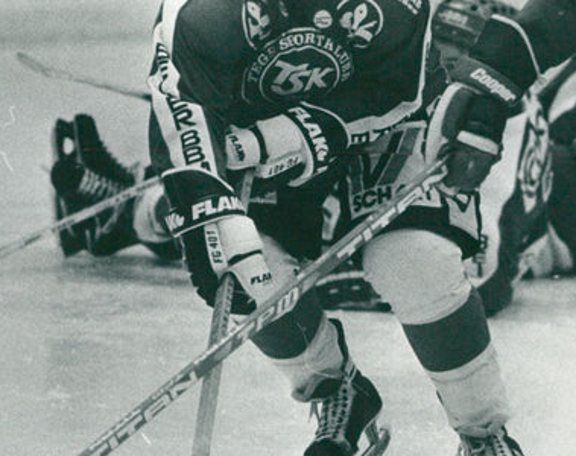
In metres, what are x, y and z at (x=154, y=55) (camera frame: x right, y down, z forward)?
(-0.13, -0.17, 4.38)

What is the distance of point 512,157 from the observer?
5.13 metres

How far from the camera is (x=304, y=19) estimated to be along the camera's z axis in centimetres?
426

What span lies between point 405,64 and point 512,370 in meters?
0.49

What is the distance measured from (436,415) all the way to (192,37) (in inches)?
20.6

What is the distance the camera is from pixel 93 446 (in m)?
4.54

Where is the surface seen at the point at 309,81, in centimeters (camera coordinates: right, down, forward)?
(2, -15, 432)

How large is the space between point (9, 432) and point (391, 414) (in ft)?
1.40

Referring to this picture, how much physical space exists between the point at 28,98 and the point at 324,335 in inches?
18.6

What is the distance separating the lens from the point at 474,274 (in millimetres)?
4979

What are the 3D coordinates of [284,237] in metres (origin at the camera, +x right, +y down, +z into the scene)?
(0.00, 0.01, 4.74)

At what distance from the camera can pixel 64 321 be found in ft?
15.6

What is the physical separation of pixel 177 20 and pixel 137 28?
0.30m

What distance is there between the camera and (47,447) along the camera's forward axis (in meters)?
4.61

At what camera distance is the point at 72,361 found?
4.66 metres

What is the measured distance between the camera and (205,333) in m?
4.64

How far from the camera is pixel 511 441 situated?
14.9 ft

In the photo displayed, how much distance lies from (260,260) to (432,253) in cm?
19
